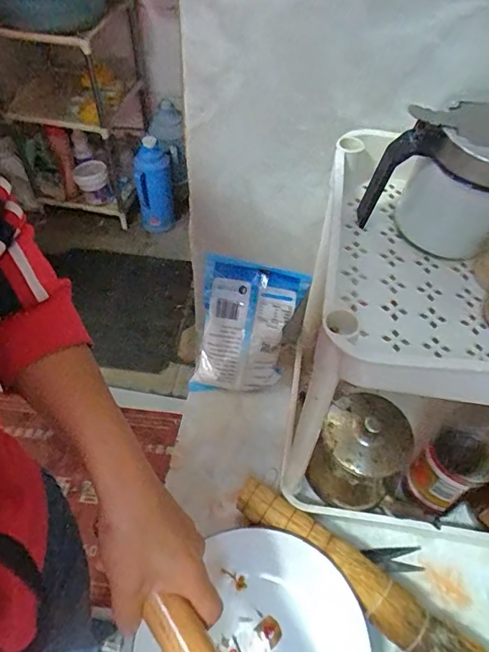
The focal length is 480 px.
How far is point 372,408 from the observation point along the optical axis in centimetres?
45.2

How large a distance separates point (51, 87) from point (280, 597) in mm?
1654

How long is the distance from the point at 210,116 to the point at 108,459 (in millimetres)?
293

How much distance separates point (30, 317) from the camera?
315 millimetres

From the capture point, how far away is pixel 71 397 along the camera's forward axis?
0.314m

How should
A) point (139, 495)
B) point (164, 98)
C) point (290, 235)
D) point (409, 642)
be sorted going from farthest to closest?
point (164, 98) → point (290, 235) → point (409, 642) → point (139, 495)

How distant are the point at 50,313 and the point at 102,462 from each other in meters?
0.105

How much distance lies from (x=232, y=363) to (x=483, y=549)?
32.1 centimetres

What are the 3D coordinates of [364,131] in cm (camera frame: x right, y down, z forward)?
(9.8, -16.0, 39.3)

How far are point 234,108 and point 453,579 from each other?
488 millimetres

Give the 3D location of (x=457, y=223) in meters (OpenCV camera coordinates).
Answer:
(0.149, -0.071, 0.335)

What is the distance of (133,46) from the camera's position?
5.292 ft

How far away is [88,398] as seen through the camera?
31.7 cm

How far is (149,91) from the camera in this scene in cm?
171.3

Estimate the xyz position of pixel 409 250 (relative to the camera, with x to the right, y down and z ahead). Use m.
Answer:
(0.127, -0.058, 0.367)

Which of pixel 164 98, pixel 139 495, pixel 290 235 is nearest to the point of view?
pixel 139 495

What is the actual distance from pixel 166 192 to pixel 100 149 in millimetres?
277

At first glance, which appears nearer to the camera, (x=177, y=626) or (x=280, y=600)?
(x=177, y=626)

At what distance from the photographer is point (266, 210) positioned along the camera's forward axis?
47.3 cm

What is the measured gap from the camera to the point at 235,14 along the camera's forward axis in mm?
381

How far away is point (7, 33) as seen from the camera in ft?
4.580

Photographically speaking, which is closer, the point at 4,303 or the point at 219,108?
the point at 4,303

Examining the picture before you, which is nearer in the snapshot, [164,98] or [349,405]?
[349,405]
